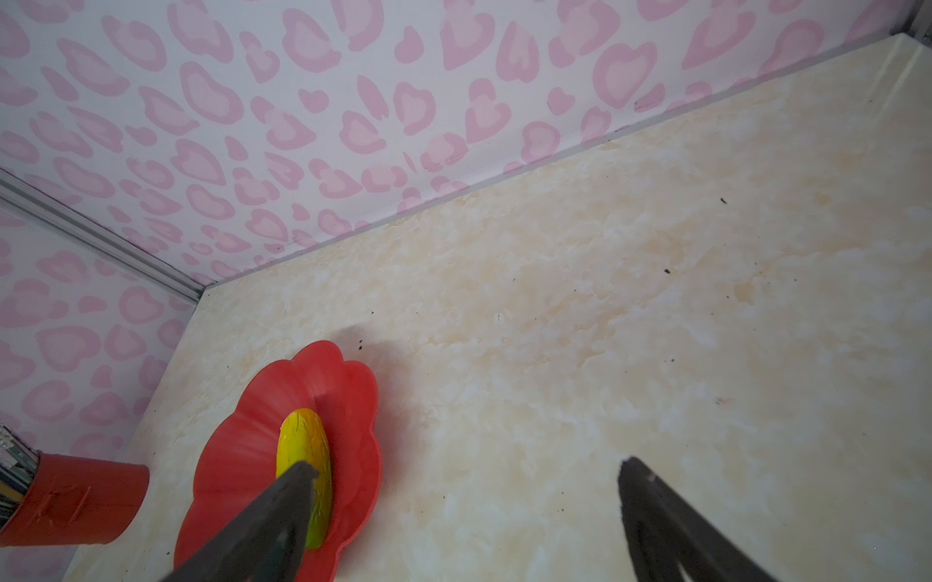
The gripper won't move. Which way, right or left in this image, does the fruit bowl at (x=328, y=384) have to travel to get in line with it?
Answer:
Right
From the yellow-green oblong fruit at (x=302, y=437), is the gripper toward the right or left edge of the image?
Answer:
Right
